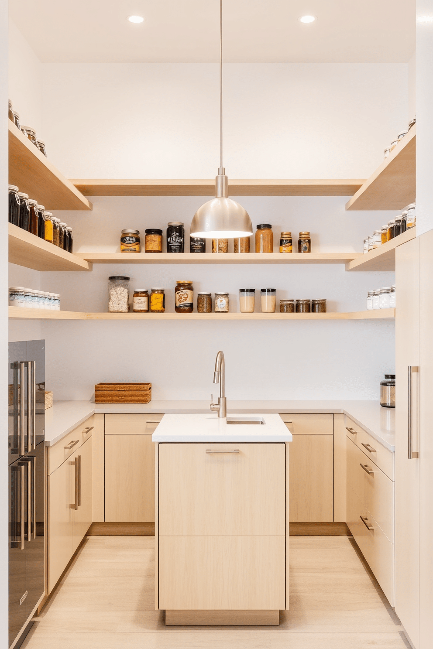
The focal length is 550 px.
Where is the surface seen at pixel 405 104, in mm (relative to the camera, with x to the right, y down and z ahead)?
(1333, -1552, 3844)

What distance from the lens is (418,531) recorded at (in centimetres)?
204

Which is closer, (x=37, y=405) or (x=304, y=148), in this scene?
(x=37, y=405)

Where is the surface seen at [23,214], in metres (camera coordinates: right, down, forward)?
(-0.87, -0.50, 2.46)

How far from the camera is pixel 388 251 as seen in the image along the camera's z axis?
280 centimetres

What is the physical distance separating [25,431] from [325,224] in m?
2.58

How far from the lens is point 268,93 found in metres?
3.87

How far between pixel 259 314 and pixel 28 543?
2005 millimetres

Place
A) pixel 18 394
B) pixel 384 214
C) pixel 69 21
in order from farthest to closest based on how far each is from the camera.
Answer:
pixel 384 214
pixel 69 21
pixel 18 394

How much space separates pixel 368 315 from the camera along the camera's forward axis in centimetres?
318

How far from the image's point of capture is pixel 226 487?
93.4 inches

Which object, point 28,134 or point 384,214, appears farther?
point 384,214

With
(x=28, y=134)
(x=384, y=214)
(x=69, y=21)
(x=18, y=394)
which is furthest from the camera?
(x=384, y=214)

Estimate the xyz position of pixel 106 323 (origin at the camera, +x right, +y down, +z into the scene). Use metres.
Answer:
(-0.79, 0.00, 3.93)

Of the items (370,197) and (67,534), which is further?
(370,197)

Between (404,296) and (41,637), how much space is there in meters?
2.13

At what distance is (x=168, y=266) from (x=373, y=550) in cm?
224

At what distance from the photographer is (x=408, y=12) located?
3.17 meters

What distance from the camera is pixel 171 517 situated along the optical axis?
2369mm

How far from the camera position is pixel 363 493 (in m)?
2.96

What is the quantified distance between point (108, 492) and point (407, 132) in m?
2.67

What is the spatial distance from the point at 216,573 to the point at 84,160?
286 cm

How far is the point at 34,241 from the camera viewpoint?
2496 millimetres
